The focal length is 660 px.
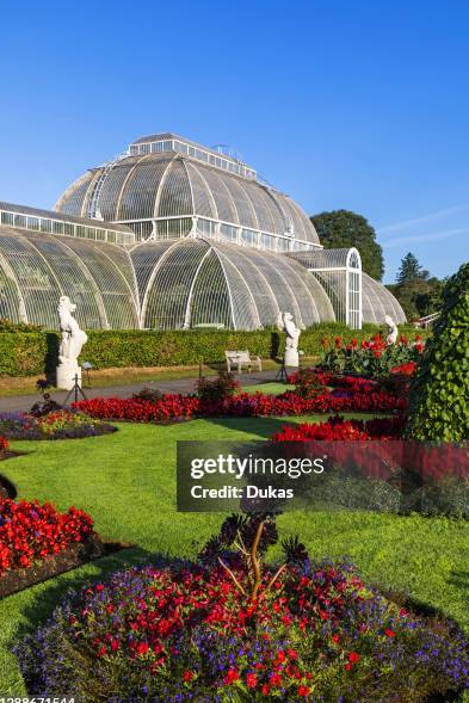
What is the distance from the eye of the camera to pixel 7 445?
11.7 metres

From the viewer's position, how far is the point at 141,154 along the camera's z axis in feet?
169

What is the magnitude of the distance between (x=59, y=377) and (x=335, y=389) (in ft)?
29.5

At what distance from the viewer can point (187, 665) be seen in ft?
11.9

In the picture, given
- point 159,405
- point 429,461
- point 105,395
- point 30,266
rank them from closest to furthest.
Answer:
point 429,461, point 159,405, point 105,395, point 30,266

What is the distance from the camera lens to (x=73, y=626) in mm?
4204

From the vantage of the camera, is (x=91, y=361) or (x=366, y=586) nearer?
(x=366, y=586)

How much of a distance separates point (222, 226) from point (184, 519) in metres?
41.4

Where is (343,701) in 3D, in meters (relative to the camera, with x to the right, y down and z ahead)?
(0.58, 1.86, 3.49)

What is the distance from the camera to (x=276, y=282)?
43.0 metres

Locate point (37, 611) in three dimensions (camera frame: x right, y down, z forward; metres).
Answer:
(-1.51, 2.00, 5.04)

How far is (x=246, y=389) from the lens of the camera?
70.4 feet

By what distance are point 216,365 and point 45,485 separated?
2242 centimetres

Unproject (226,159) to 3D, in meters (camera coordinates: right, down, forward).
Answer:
(-0.71, -16.32, 55.95)

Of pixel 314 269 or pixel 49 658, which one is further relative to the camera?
pixel 314 269

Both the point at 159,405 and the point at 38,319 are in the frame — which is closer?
the point at 159,405

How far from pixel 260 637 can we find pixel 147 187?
148 ft

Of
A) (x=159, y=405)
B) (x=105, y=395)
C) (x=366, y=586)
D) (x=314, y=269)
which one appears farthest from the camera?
(x=314, y=269)

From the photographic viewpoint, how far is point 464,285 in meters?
7.33

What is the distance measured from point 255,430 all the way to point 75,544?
6960 millimetres

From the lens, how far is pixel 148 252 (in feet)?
135

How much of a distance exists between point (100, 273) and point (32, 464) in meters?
27.3

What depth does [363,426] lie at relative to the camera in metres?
10.0
